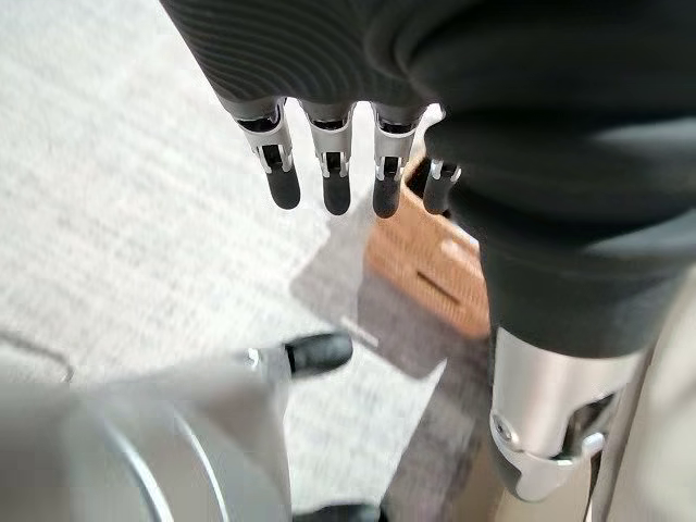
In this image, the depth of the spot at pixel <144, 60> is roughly 657 mm.
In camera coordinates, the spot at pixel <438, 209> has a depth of 157 mm.
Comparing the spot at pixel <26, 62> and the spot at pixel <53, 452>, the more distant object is the spot at pixel <26, 62>.
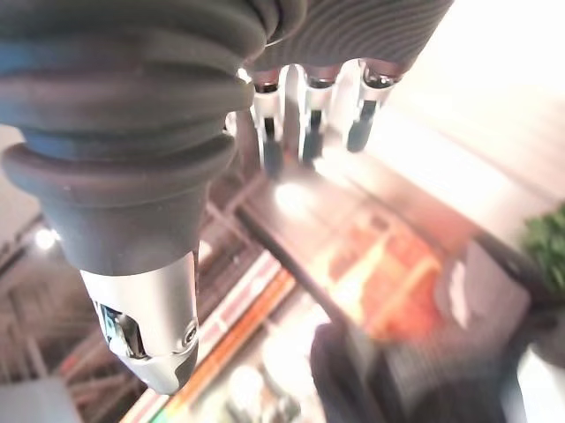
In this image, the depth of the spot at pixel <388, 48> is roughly 96 mm.
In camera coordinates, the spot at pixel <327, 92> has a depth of 174 mm.
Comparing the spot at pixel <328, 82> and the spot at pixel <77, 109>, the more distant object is the spot at pixel <328, 82>.
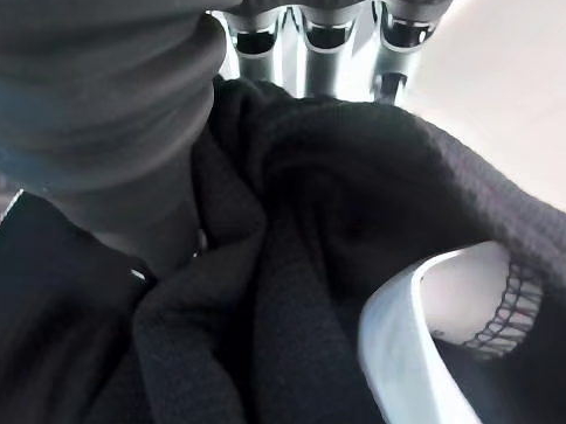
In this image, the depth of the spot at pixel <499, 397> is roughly 73 mm.
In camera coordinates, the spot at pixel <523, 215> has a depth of 75 mm.
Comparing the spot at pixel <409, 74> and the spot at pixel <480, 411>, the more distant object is the spot at pixel <409, 74>.
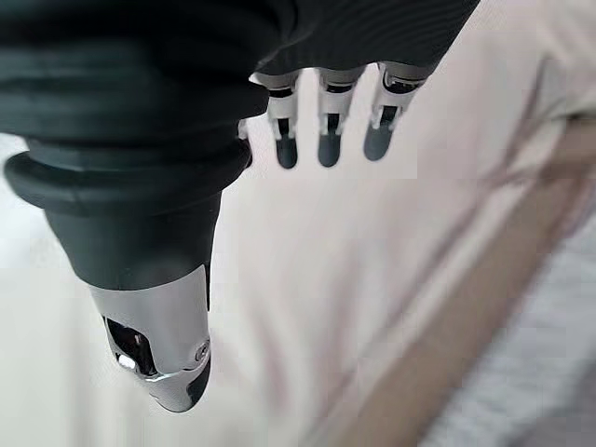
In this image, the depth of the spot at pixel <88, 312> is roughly 314 mm.
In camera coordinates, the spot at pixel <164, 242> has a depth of 62 mm.
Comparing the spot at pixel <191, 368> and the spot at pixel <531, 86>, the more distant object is the spot at pixel <531, 86>.
